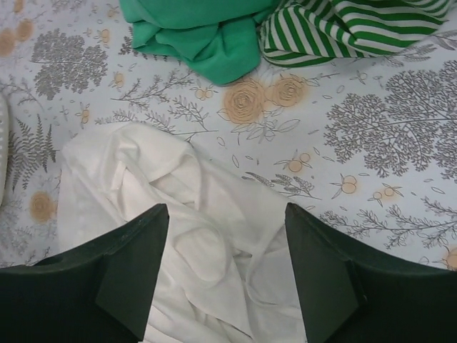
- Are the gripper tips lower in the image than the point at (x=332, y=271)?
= no
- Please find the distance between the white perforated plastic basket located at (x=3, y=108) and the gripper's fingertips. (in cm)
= 37.8
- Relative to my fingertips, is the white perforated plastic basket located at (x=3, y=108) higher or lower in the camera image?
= higher
